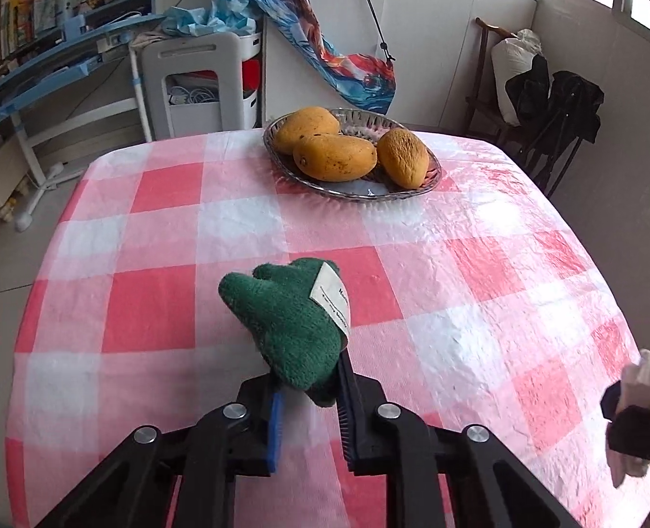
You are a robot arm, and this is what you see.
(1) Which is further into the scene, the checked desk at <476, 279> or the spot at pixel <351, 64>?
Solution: spot at pixel <351, 64>
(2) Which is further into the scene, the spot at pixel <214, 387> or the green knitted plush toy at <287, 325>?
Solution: spot at pixel <214, 387>
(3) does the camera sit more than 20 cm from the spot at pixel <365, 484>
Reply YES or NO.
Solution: NO
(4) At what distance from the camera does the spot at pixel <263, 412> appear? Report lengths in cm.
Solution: 7.6
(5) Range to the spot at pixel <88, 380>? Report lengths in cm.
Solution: 10.6
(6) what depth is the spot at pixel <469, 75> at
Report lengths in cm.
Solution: 98.9
